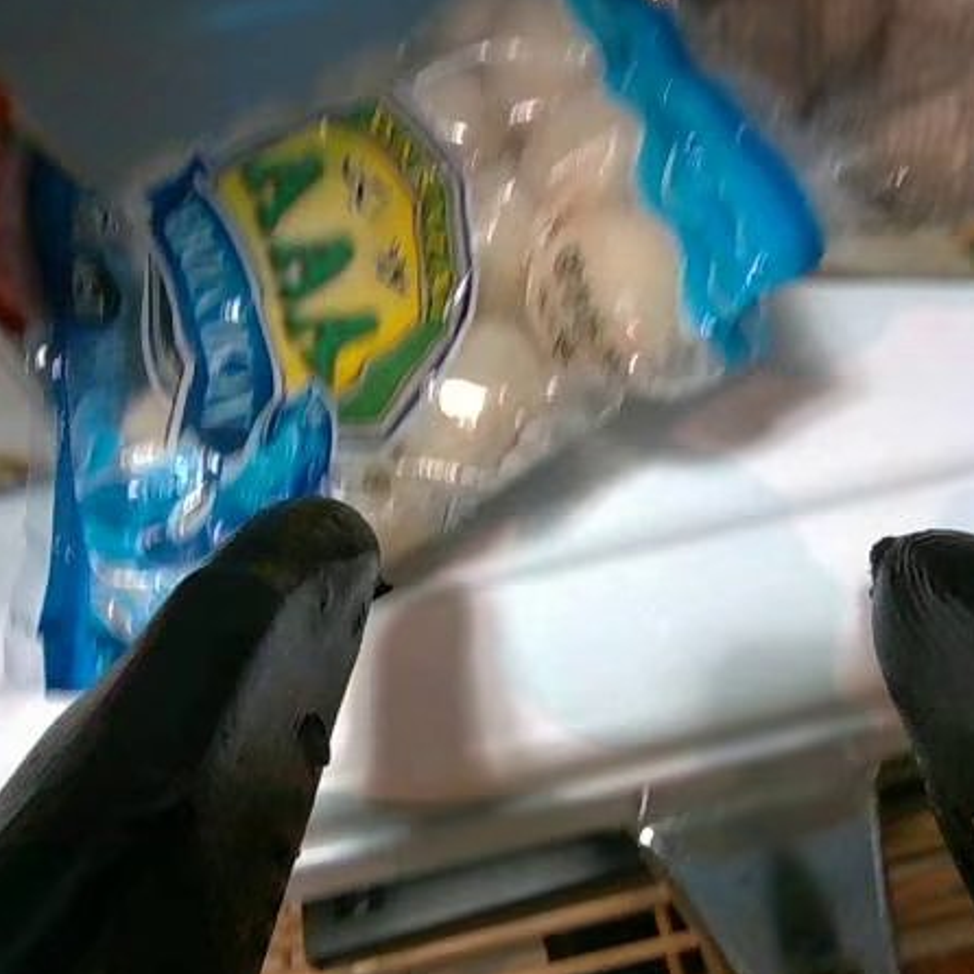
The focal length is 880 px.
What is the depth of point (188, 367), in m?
0.131
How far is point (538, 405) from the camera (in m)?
0.121
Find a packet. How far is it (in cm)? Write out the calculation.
Pixel: (372, 300)
Opposite edges: (59, 461), (746, 121)
Size in the image = √((746 - 59)² + (461 - 121)²) = 767 px
True size ≈ 11.2 cm
Distance = focal length × true size / size in the image = 880 × 11.2 / 767 = 12.9 cm
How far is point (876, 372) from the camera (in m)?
0.146
